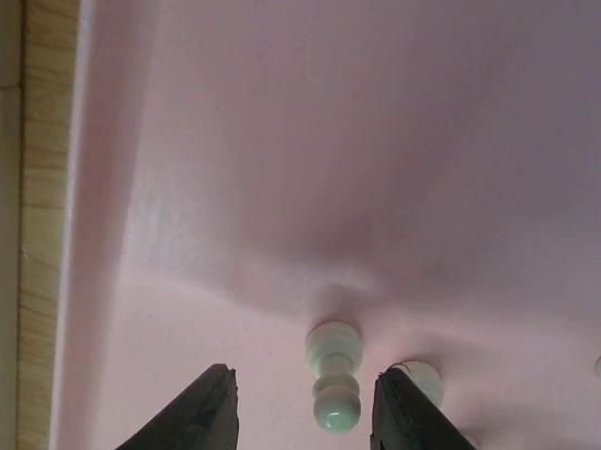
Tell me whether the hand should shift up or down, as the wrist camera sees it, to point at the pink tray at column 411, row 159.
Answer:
up
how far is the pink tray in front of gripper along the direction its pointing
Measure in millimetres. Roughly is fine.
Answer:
24 mm
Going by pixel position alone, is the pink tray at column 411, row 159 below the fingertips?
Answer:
no
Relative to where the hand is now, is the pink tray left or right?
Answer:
right
